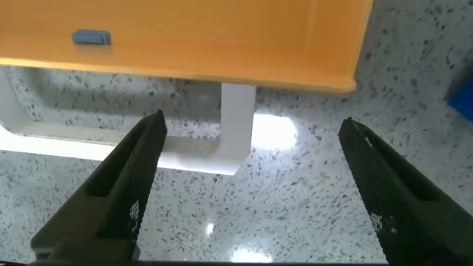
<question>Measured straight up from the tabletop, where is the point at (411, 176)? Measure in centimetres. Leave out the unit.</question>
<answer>6.4</answer>
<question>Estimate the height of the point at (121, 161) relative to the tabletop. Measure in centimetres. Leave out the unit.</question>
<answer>7.1</answer>
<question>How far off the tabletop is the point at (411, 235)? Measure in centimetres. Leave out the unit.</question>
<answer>8.1</answer>
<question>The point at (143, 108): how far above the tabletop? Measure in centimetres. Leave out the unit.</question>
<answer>0.0</answer>
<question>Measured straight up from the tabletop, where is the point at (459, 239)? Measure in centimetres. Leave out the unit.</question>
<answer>8.7</answer>
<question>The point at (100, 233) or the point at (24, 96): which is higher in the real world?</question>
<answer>point at (100, 233)</answer>
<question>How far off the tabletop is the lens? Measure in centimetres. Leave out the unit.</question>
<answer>13.6</answer>
